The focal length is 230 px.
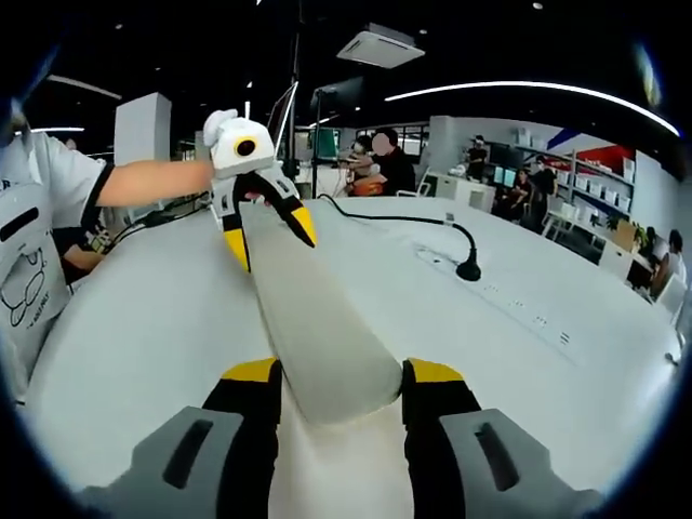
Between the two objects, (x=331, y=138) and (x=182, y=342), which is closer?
(x=182, y=342)

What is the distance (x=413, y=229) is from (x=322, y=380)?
0.416 m

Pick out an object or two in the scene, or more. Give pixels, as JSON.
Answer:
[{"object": "white table", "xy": [140, 313]}]

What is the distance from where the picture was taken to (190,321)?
0.583ft

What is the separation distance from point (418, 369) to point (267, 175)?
0.271 metres

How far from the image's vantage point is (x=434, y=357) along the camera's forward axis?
16.2 centimetres

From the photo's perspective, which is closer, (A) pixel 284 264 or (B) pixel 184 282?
(A) pixel 284 264

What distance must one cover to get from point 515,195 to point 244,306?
4.140m

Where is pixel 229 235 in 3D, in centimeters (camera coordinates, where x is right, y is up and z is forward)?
(-11.8, 2.5, 21.8)

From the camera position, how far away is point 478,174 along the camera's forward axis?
136.92 inches

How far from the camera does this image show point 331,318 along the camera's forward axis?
0.471 feet

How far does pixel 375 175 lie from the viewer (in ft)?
7.119

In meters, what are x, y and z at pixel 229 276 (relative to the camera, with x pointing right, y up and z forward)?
(-0.140, -0.021, 0.259)

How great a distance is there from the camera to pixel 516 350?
15.6cm

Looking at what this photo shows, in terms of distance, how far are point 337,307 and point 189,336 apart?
0.449 feet

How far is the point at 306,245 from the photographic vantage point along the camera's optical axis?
0.251 metres

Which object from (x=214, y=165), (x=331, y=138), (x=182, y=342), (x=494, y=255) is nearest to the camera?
(x=182, y=342)

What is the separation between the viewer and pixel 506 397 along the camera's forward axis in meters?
0.115
